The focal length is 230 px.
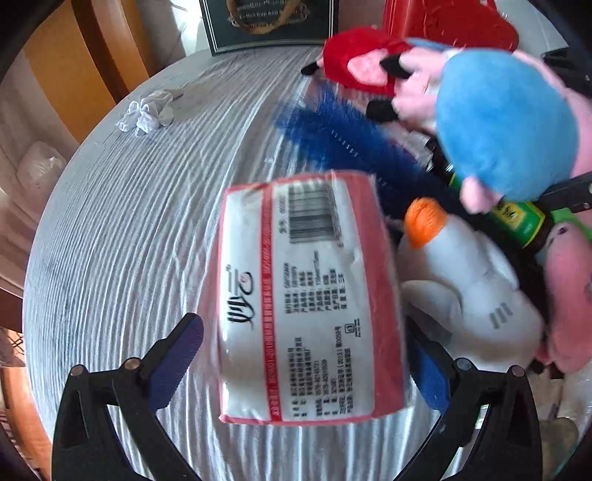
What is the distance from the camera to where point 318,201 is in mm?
103

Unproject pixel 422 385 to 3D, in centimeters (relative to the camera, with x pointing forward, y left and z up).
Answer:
(7.0, -5.2, -5.5)

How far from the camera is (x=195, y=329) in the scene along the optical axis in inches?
3.82

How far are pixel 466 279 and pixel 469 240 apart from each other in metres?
0.019

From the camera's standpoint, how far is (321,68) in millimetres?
235

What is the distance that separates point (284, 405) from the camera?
0.241 feet

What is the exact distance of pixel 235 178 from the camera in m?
0.181

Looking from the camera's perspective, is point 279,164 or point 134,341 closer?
point 134,341

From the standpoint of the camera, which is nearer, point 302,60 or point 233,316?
point 233,316

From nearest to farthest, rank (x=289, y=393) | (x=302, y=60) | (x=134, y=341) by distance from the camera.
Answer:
1. (x=289, y=393)
2. (x=134, y=341)
3. (x=302, y=60)

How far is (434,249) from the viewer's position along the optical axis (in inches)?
3.69

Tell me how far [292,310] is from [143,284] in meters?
0.132

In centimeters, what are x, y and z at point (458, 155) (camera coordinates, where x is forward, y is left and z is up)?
(8.6, -8.4, 4.9)

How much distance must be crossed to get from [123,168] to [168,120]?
0.278ft

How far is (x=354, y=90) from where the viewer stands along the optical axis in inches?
9.36

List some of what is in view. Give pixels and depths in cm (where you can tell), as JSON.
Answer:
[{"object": "crumpled tissue", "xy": [147, 110], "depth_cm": 21.2}, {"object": "grey ribbed tablecloth", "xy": [140, 221], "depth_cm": 17.0}, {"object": "dark gift box", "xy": [269, 22]}, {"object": "orange beak", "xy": [425, 223], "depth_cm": 9.4}, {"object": "red-dressed pig plush", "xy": [363, 59]}, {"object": "green-labelled bottle", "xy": [518, 218]}]

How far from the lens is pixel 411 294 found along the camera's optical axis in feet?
0.304

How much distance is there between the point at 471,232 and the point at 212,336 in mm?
161
